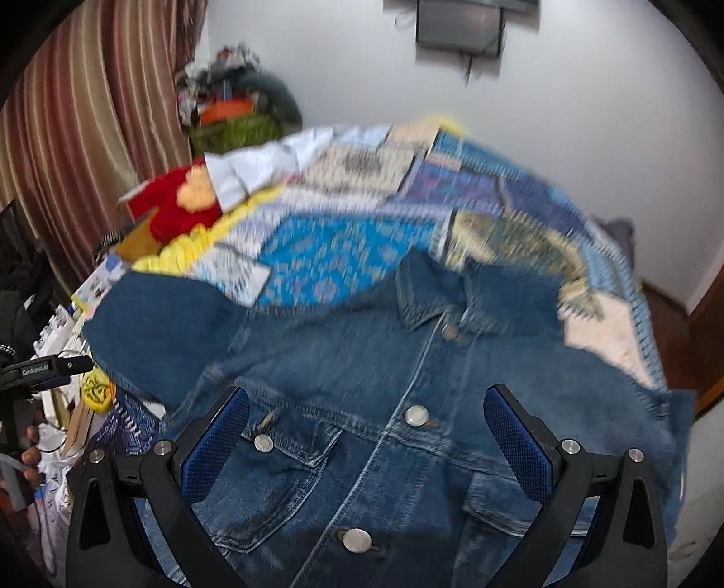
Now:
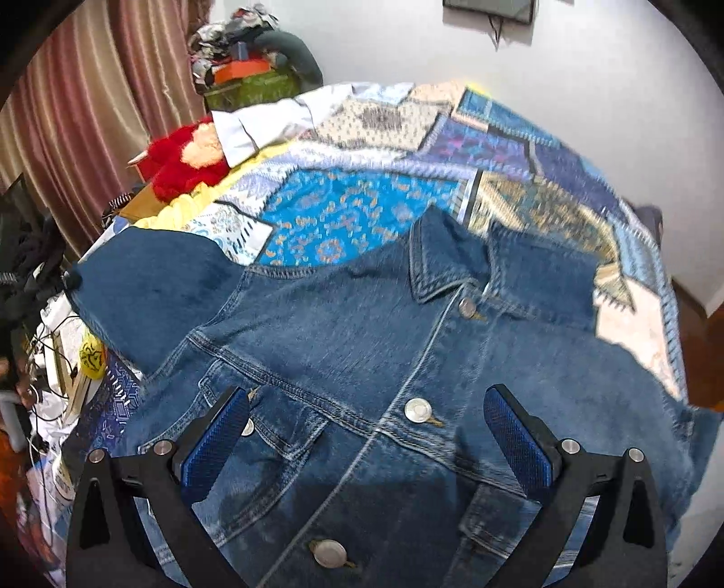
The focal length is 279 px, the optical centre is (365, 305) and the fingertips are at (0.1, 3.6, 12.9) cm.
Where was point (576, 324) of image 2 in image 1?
[545, 336]
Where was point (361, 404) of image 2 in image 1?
[369, 414]
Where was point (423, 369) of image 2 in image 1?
[418, 383]
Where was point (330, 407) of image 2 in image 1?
[342, 419]
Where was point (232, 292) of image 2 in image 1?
[238, 330]
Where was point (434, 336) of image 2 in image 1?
[424, 356]
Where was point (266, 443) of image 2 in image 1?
[288, 456]
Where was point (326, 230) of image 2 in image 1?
[320, 271]
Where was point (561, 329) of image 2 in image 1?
[532, 341]
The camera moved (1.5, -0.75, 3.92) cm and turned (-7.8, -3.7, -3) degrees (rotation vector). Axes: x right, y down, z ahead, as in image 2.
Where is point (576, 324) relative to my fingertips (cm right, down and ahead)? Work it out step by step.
In image 1: (545, 336)
Lens distortion: too large to triangulate
Depth ≈ 19.1 cm
Right of the camera ≈ 18.4 cm
Down from the camera ≈ 1.7 cm
Offset = (right, down, depth) − fingertips = (18.4, 1.7, 19.1) − (0.1, 3.6, 12.9) = (18.3, -1.9, 6.2) cm
Would closing now pinch that exact spot? no
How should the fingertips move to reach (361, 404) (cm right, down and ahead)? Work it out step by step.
In image 1: (369, 414)
Lens distortion: too large to triangulate
Depth ≈ 17.0 cm
Right of the camera ≈ -0.2 cm
Down from the camera ≈ 6.3 cm
Offset = (right, down, depth) − fingertips = (-0.2, 6.3, 17.0) − (0.1, 3.6, 12.9) = (-0.3, 2.7, 4.1) cm
Would closing now pinch that exact spot? no
